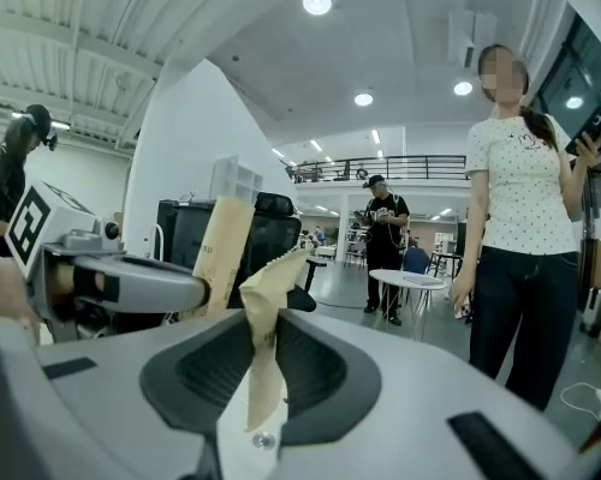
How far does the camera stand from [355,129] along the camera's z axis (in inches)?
231.62

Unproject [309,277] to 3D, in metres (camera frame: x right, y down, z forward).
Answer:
(0.071, 0.286, 1.370)

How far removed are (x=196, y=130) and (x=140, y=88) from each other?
3.267 feet

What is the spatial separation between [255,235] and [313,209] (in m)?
5.062

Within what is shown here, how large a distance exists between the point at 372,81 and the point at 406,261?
16.565 feet

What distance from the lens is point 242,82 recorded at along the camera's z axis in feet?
14.137

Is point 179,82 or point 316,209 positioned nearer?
point 179,82

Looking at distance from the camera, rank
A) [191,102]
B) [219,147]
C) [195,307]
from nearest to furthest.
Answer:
[195,307] → [191,102] → [219,147]

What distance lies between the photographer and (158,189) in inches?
45.47

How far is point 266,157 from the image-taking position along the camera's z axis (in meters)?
3.733

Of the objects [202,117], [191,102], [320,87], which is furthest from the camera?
[320,87]

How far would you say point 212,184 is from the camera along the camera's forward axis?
252.8 cm

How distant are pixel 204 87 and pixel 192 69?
1.307 metres

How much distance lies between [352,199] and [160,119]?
566.7 cm

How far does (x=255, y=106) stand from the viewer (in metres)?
5.355

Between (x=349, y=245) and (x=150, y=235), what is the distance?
206.70 inches

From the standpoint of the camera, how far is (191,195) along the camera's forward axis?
1.323m

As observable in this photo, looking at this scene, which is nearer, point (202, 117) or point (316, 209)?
point (202, 117)

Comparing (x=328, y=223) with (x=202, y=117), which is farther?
(x=328, y=223)

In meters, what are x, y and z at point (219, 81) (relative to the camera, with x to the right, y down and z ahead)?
(-1.312, -2.749, 2.207)

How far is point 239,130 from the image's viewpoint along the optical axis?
2878 millimetres

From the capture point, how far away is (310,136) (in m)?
6.483

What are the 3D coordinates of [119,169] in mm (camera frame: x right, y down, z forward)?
(-3850, -1455, 2524)
